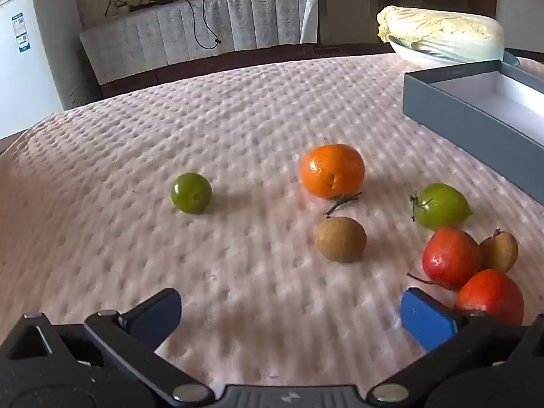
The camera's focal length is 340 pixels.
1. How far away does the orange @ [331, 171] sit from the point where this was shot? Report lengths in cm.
Approximately 19.8 cm.
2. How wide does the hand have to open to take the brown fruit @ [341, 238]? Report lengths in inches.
Approximately 1.1 in.
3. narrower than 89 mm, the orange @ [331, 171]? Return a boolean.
True
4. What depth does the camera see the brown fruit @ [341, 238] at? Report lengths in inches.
Approximately 6.7 in.
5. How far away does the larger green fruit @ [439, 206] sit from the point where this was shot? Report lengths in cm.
Approximately 18.0 cm.
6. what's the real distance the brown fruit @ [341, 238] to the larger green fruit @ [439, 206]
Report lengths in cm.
Approximately 6.2 cm.
